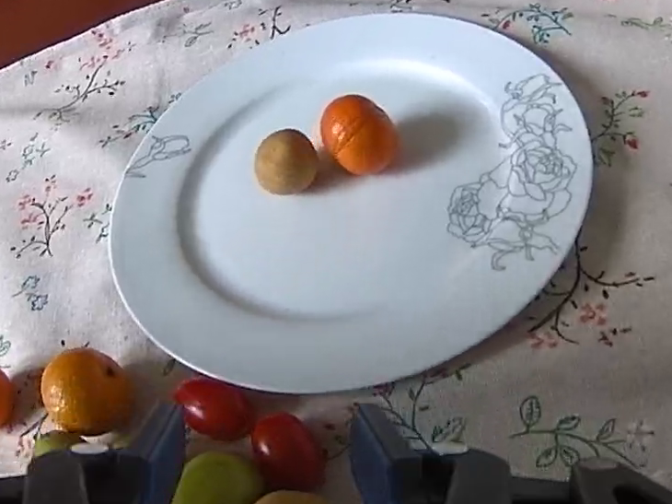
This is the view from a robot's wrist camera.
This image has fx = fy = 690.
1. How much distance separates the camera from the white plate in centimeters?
The white plate sits about 26.6 cm away.
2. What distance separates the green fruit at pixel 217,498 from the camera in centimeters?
Looks like 19.7 cm.
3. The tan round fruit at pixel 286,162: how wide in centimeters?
roughly 2.6 cm
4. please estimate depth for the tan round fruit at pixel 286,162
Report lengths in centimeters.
Roughly 27.3 cm.
